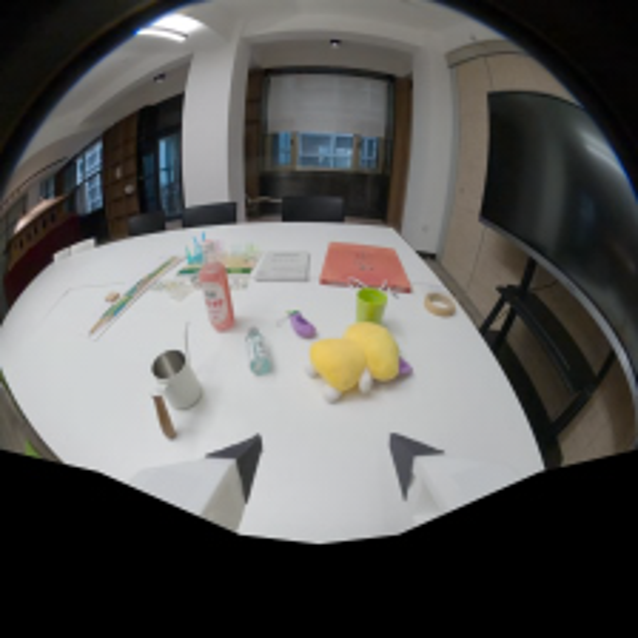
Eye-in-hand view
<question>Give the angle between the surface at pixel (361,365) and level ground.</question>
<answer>54°.</answer>
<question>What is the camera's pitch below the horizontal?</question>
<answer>36°.</answer>
